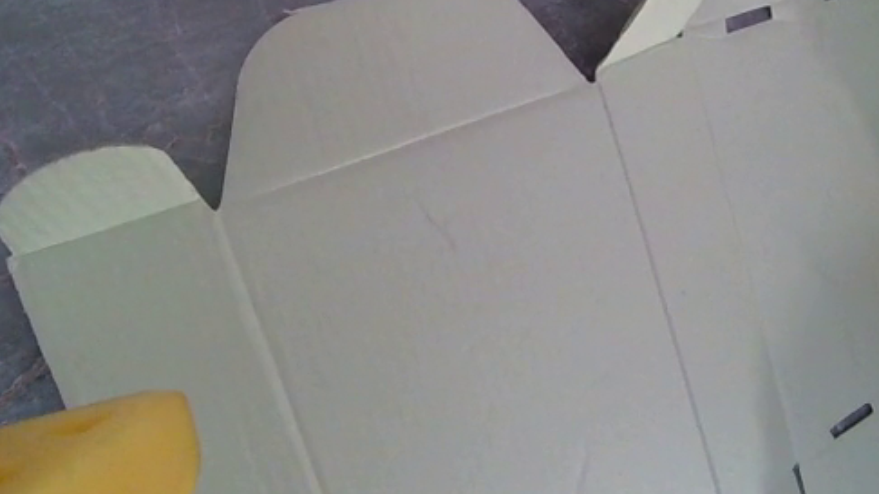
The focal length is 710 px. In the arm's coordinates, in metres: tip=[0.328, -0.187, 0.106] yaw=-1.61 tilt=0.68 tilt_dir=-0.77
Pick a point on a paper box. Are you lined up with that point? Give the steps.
Paper box: at (503, 313)
Spot straight below the gripper: (368, 300)
Offset right in the image ≈ 0.036 m
Offset up in the image ≈ -0.007 m
Image right, in the arm's axes = (cos(yaw), sin(yaw)) = (cos(-1.61), sin(-1.61)) = (-0.039, -0.999)
Image up, in the arm's axes = (-sin(yaw), cos(yaw)) = (0.999, -0.039)
Move = offset right × image right + offset up × image up = 0.036 × (-0.039, -0.999) + (-0.007) × (0.999, -0.039) = (-0.008, -0.036) m
Goal = tip + move = (0.328, -0.187) + (-0.008, -0.036) = (0.320, -0.223) m
Length of the move = √((-0.008)² + (-0.036)²) = 0.037 m
Lined up (within 0.02 m)? 0.037 ≥ 0.02, so no
